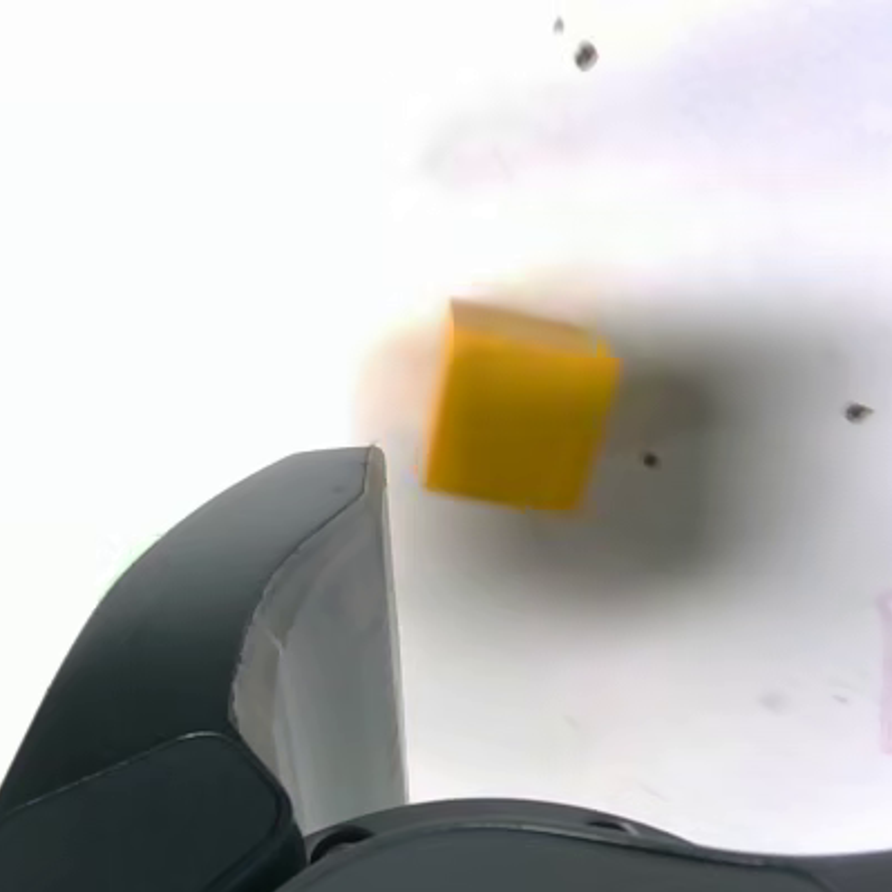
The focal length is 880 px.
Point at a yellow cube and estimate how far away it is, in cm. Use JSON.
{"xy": [519, 407], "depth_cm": 20.7}
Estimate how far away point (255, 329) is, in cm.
24.2
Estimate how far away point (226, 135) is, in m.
0.221
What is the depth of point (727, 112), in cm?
21.3
